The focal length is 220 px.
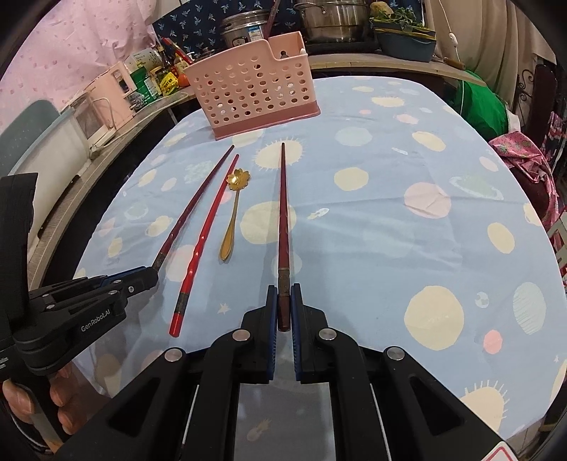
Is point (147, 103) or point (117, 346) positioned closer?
point (117, 346)

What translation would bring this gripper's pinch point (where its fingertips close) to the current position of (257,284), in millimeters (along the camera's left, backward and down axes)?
(22, -38, -1)

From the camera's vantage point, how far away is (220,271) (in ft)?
0.598

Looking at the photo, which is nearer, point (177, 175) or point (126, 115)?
point (177, 175)

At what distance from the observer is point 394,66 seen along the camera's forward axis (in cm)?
43.2

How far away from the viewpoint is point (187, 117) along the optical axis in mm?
521

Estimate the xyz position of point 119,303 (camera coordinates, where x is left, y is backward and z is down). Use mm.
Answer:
(94, -95, 37)

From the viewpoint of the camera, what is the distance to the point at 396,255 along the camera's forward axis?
151 millimetres

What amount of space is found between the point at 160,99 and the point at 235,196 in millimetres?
731

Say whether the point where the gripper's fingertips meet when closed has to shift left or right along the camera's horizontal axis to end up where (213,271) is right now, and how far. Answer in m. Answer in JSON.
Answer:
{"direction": "left", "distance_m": 0.064}

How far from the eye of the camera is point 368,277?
0.486 ft

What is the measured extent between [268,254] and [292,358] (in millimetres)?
87

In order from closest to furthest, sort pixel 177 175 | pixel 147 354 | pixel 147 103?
pixel 147 354
pixel 177 175
pixel 147 103

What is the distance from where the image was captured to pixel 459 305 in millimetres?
115

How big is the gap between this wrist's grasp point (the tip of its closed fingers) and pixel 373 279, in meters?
0.065

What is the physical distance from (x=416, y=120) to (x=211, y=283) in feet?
1.138

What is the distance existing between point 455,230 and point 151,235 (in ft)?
1.069

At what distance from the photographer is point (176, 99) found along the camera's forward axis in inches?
22.30

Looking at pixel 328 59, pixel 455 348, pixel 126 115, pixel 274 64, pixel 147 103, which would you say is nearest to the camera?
pixel 455 348

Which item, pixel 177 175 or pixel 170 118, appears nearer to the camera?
pixel 177 175

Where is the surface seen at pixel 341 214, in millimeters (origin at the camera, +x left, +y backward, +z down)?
(-49, -187, -21)

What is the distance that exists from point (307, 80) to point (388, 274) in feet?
0.960

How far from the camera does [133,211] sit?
28.8 cm

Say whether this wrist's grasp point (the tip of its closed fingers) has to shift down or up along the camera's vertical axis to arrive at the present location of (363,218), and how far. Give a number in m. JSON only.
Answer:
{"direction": "up", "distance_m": 0.054}

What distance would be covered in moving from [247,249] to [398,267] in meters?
0.125

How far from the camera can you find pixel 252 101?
28.8 centimetres

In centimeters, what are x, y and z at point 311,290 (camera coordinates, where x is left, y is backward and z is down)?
(-1.9, -15.5, 3.7)
